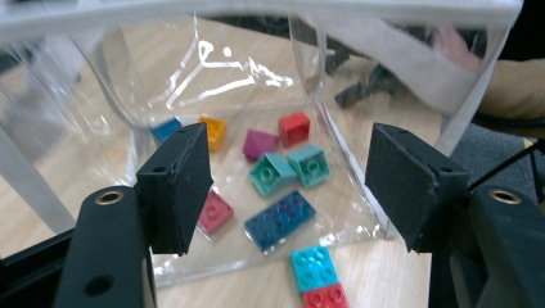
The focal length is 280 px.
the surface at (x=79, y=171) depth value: 30.6 cm
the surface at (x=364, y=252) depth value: 25.6 cm
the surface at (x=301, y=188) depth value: 29.7 cm
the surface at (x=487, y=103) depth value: 33.7 cm
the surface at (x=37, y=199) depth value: 12.7 cm
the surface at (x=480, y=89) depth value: 14.2 cm
